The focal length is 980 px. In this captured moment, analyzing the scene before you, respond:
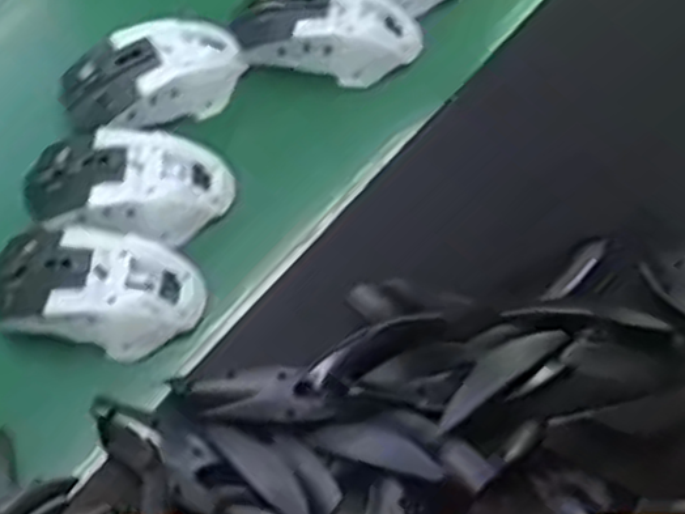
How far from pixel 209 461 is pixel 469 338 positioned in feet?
0.464

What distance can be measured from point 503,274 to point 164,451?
384 mm

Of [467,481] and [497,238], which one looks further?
[497,238]

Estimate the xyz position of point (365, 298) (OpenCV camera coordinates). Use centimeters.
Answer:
(1.1, 2.1, 49.8)

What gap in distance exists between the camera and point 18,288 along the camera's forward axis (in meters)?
0.505

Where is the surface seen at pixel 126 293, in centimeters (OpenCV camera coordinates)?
(-11.3, 1.9, 50.4)

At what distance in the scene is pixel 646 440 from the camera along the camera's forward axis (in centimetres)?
49.2

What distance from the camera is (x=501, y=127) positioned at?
2.411 ft

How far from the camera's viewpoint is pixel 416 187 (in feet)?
2.524

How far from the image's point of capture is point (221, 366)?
813mm

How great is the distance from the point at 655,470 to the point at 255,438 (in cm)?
19.5

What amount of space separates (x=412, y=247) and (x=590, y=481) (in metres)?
0.326

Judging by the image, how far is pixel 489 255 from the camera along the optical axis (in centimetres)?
78.1

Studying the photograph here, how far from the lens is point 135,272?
1.689 ft

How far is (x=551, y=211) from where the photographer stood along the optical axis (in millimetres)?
746

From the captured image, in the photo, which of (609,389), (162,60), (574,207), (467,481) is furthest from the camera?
(574,207)

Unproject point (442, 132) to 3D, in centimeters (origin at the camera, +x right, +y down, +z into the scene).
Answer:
(7.3, -9.2, 73.7)

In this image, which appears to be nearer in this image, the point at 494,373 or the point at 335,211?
the point at 494,373

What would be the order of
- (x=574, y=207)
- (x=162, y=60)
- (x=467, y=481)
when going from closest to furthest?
(x=467, y=481) < (x=162, y=60) < (x=574, y=207)

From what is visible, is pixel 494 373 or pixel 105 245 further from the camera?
pixel 105 245

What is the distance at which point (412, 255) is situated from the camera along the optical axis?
793mm

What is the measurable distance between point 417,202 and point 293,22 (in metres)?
0.210

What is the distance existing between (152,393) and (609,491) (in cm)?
23.1
